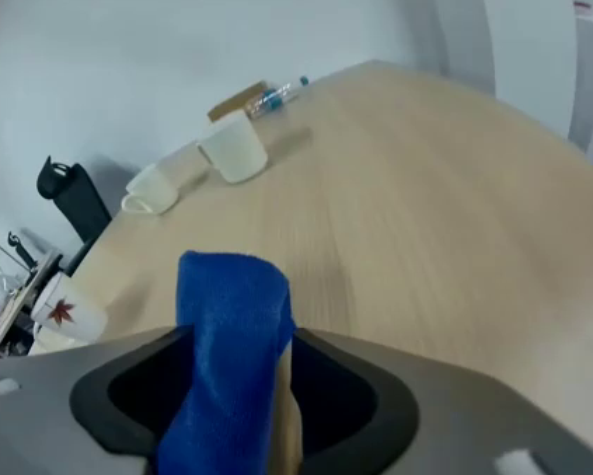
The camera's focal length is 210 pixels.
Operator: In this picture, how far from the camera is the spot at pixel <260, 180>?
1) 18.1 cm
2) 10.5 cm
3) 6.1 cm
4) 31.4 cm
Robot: 4
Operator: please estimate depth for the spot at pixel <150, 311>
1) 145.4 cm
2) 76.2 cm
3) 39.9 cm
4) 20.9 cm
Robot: 4
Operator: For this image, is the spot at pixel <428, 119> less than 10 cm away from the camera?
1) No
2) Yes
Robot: 1
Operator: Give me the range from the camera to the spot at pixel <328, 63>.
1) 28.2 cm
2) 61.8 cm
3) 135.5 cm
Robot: 2
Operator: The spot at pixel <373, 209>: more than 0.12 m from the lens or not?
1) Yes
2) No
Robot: 1
